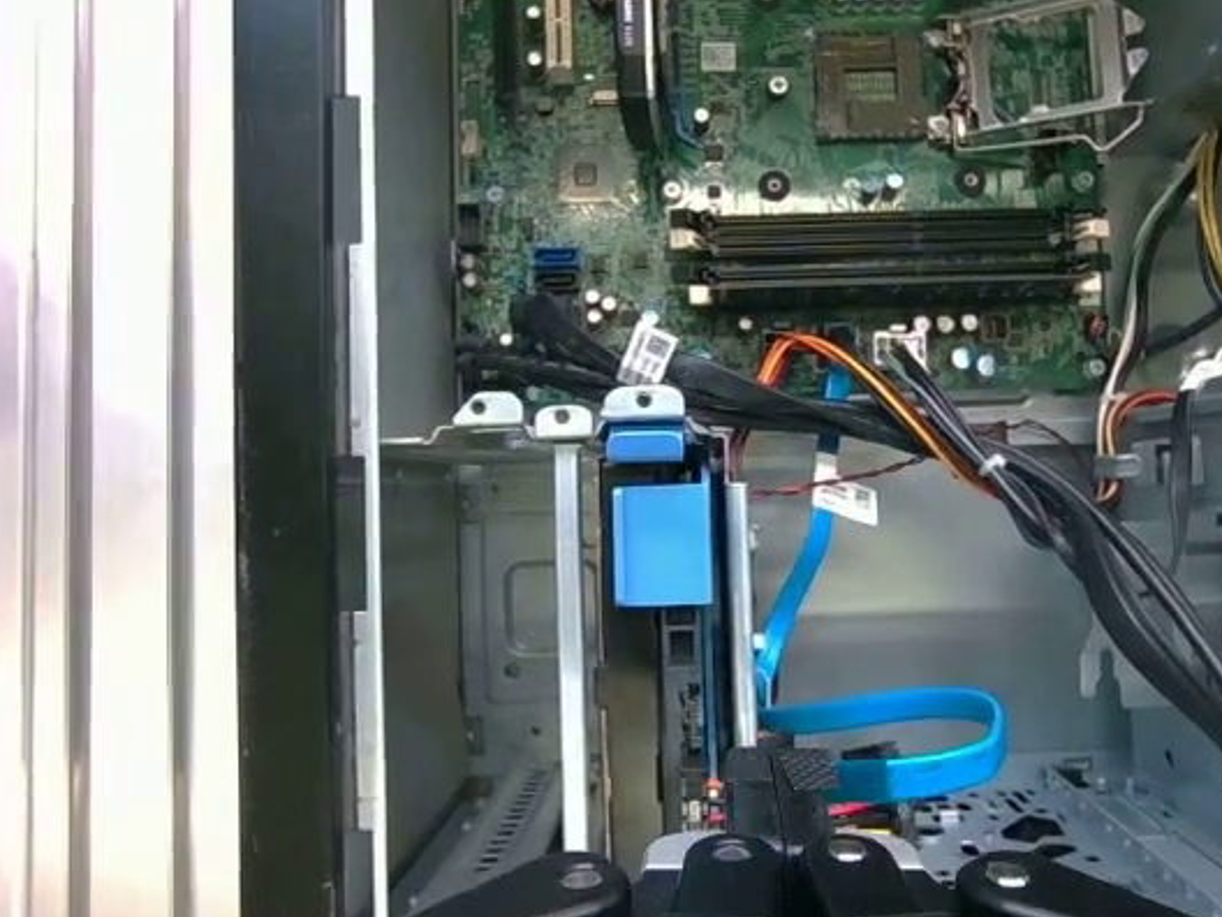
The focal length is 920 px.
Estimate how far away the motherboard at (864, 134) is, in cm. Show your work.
Physical size ~ 23.6 cm
Endpoints: (459, 134), (1095, 134)
Size in the image = 1095 - 459 = 636 px
Distance from the camera = focal length * physical size / size in the image = 920 * 23.6 / 636 = 34.1 cm
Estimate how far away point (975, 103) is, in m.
0.344
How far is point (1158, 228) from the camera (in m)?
0.342
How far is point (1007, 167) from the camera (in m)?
0.348
